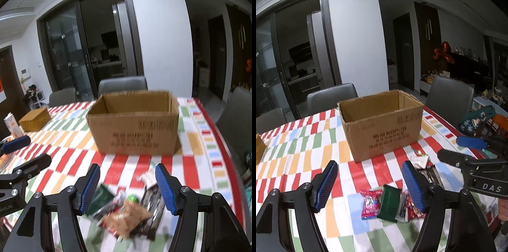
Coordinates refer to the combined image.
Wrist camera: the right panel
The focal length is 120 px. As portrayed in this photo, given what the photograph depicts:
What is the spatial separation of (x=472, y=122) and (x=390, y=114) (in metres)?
0.606

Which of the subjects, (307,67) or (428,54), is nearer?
(428,54)

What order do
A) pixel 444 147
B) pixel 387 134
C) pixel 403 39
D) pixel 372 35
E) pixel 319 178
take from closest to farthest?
pixel 319 178, pixel 387 134, pixel 444 147, pixel 372 35, pixel 403 39

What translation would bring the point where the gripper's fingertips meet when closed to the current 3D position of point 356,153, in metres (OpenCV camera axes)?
(-0.058, 0.037, 0.204)

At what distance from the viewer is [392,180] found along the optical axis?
304mm

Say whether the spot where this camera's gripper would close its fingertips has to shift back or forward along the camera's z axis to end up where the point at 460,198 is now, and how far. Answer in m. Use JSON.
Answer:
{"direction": "back", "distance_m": 0.068}

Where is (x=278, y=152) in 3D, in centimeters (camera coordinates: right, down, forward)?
(-48.7, 12.1, 39.4)

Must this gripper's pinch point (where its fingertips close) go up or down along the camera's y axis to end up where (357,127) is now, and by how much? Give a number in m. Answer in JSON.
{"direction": "up", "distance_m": 0.038}

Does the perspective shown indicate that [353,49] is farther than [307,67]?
No

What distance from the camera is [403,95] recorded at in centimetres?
41.9

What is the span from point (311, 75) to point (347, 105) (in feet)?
10.215

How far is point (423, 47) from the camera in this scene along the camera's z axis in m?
2.062

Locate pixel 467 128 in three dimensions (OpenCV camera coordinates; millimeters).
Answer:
(535, 7, 606)

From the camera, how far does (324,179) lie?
0.263 ft

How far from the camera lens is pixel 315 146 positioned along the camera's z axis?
0.427m

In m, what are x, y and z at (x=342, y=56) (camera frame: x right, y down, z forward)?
(-0.430, -0.805, 1.153)

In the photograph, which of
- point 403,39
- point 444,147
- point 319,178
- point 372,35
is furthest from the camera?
point 403,39

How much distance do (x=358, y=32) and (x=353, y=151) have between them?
1.373m

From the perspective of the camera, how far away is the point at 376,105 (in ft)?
1.427

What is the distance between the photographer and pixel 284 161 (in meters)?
0.353

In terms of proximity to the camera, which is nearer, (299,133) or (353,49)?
(299,133)

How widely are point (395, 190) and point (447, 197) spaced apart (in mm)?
219

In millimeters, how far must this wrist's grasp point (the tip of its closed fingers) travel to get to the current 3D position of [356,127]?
166

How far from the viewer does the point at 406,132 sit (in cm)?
36.2

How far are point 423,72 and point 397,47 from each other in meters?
1.300

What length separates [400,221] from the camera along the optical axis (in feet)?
0.672

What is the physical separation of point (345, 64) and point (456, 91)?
1.176 m
